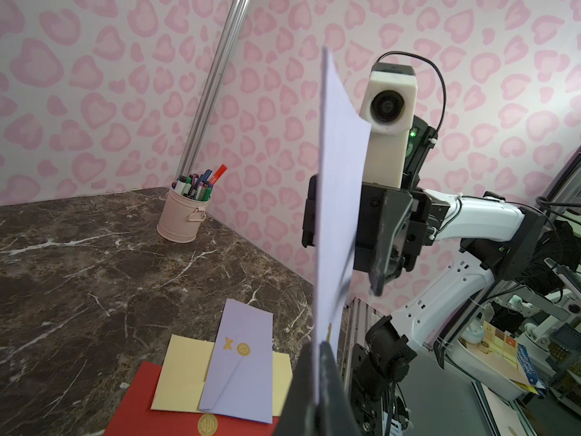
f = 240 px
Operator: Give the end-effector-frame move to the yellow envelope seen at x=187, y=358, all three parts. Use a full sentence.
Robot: For the tool tip to get to the yellow envelope seen at x=187, y=358, move it 8.0 inches to the left, 10.7 inches down and 7.4 inches forward.
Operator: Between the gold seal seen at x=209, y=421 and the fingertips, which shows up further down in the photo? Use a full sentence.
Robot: In the photo, the gold seal seen at x=209, y=421 appears further down.
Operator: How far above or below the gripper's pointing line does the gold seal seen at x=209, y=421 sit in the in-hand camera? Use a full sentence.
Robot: In the wrist camera image, the vertical offset of the gold seal seen at x=209, y=421 from the gripper's pointing line is 11.6 inches down.
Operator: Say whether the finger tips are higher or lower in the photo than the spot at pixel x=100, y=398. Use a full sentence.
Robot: The finger tips are higher in the photo.
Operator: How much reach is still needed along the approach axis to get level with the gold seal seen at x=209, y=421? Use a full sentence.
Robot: The forward offset of the gold seal seen at x=209, y=421 from the gripper's fingertips along the gripper's pointing direction is 4.6 inches.
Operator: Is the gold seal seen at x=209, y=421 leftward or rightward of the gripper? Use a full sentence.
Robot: In this image, the gold seal seen at x=209, y=421 sits on the gripper's left.
